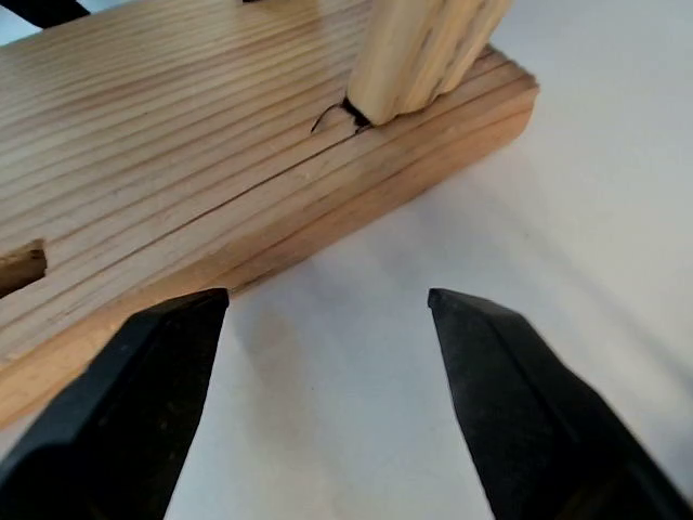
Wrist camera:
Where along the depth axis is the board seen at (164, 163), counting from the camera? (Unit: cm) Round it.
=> Around 11 cm.
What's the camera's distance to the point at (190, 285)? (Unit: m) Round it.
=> Around 0.10 m.
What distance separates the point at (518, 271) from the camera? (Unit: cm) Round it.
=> Around 13 cm.
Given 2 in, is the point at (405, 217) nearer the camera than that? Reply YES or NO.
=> NO.
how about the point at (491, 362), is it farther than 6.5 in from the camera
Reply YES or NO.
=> NO.
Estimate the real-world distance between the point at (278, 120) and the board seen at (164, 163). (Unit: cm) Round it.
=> Around 4 cm.
